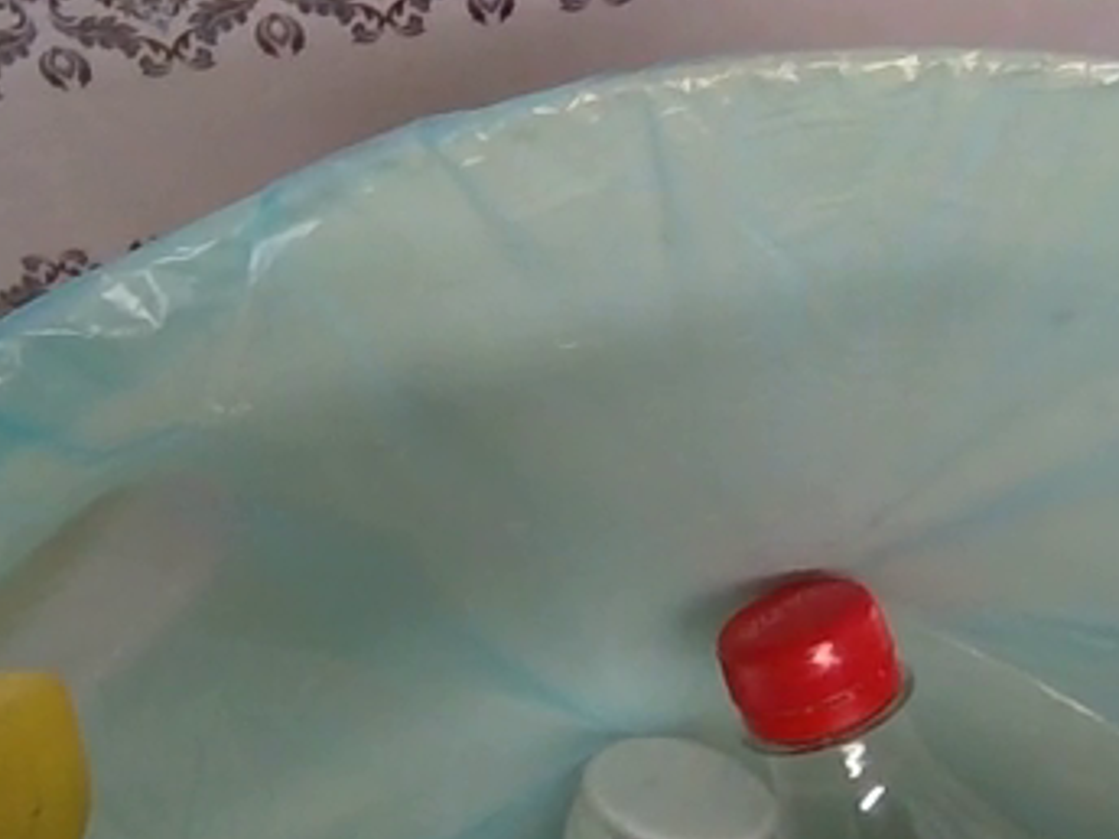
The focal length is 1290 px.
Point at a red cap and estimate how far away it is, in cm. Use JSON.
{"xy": [808, 658], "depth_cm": 21.6}
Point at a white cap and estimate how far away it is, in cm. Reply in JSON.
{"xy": [671, 824], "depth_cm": 22.5}
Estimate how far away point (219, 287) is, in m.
0.142
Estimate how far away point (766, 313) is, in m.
0.178
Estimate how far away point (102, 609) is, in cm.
15.7
